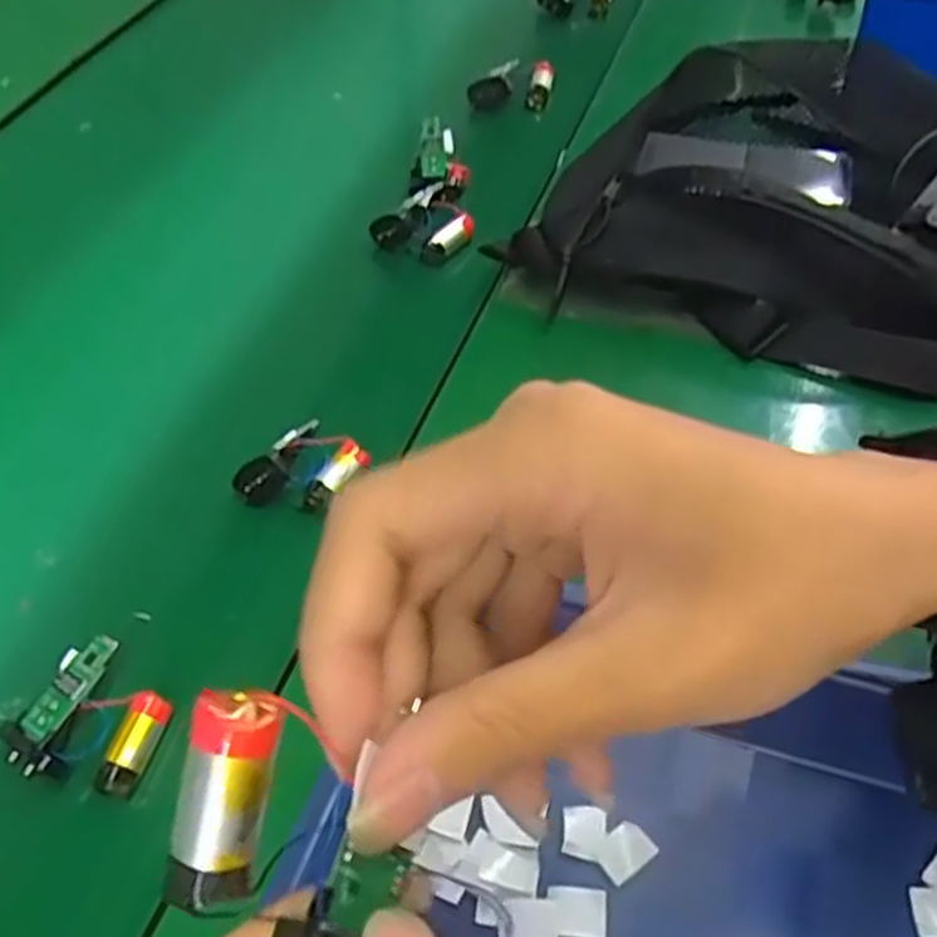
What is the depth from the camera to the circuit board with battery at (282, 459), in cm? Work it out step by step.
Edge pixels: (232, 487), (371, 456)
True span across the line of sight ≈ 6.8 cm
Span in the image = √((371 - 232)² + (487 - 456)²) = 142 px
Focal length ≈ 910 px
Distance from the camera = focal length · true span / span in the image = 910 · 6.8 / 142 = 43.6 cm
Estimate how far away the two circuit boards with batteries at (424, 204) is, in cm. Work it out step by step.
Edge pixels: (449, 127), (386, 251)
True span across the line of sight ≈ 8.6 cm
Span in the image = √((449 - 386)² + (251 - 127)²) = 139 px
Distance from the camera = focal length · true span / span in the image = 910 · 8.6 / 139 = 56.3 cm
